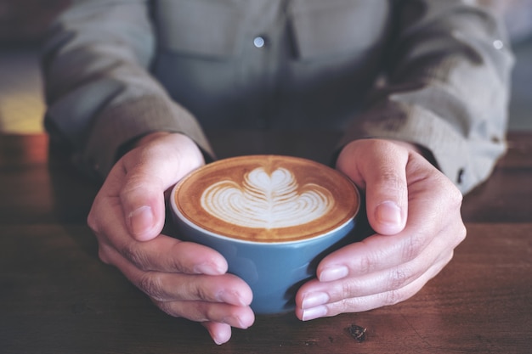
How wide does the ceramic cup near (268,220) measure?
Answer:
0.100 m
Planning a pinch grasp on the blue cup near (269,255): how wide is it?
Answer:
0.094 m
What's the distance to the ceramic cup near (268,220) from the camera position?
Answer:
0.411 m
